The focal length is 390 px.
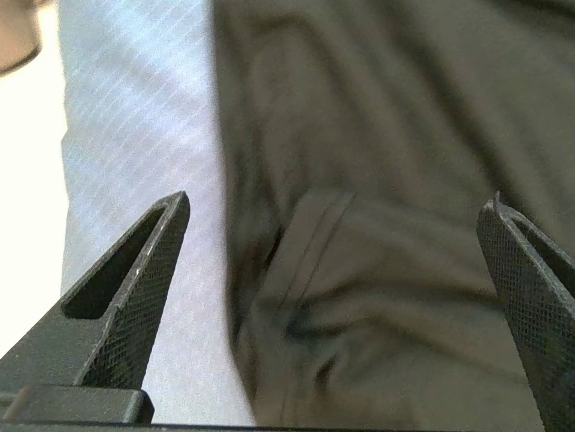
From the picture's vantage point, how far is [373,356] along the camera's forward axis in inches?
5.94

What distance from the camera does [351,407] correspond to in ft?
0.501

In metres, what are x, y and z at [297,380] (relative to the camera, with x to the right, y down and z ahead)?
(0.004, 0.065, 0.153)

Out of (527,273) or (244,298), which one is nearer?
(527,273)

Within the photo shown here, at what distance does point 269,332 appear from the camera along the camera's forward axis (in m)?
0.155

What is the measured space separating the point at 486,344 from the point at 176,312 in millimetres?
139

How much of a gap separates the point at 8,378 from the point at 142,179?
0.506 ft

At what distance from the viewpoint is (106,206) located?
0.700 feet

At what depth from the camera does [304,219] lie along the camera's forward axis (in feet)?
0.478

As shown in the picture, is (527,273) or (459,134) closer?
(527,273)

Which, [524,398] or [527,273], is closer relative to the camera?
[527,273]

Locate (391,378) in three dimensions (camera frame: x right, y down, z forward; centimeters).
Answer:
(4.1, 6.4, 15.1)

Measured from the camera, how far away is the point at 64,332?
7.3 cm

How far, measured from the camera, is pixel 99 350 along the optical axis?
0.230 feet

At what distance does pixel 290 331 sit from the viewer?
0.152 metres

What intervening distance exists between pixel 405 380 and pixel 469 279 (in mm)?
47

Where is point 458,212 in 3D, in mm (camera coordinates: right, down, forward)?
(65, -1, 146)

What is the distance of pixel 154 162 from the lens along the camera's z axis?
20.9 cm

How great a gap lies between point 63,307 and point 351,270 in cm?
9.5

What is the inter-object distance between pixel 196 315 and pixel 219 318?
0.011 metres

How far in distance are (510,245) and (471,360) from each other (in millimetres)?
73
